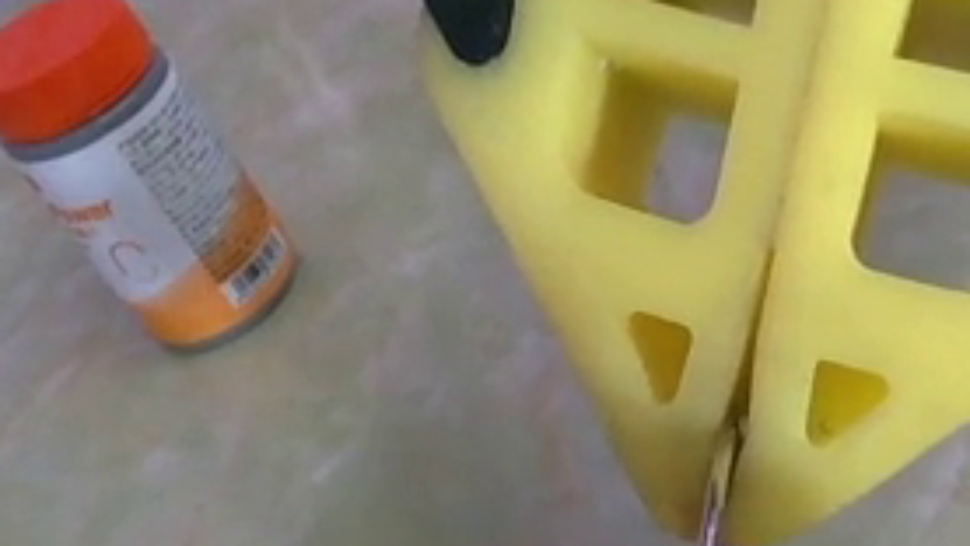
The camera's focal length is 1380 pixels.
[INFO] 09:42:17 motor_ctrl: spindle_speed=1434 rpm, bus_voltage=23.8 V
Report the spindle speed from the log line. 1434 rpm
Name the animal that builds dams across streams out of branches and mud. The beaver builds dams out of branches and mud.
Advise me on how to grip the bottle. Grasp it gently around its sides.
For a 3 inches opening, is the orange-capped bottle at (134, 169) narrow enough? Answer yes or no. Yes.
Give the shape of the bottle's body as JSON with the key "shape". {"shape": "cylindrical"}
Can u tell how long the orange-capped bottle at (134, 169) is 4.5 inches.
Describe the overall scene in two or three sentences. A small bottle with a reddish-orange cap and a white and orange label stands on a mottled, stone-like surface. To the right, a pair of yellow gripper fingers with cut-out holes comes into view, nearly closed together.
